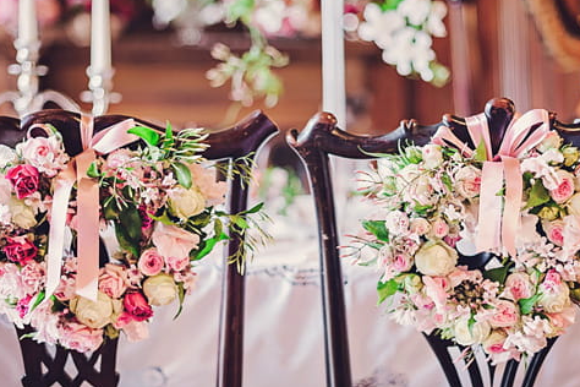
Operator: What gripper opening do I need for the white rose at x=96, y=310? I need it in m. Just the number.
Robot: 0.06
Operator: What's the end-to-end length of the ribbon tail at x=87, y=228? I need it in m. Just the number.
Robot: 0.18
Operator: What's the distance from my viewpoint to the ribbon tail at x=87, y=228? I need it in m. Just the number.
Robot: 1.51
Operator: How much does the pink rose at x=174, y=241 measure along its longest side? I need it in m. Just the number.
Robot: 0.06
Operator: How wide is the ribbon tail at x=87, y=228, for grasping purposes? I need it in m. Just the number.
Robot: 0.03
